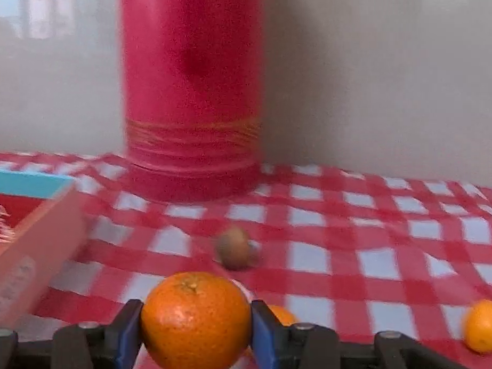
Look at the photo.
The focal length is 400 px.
Q1. Is the brown fruit at (234, 251) too wide for fingers limited to a 42 mm opening? Reply YES or NO.
A1. NO

Q2. Going from the orange at (196, 315) to the brown fruit at (234, 251), what are the camera-frame left/right, up/down and forward/back distances? Use millimetres. Use signs: + is right and down and forward.
A2. +27, -5, +160

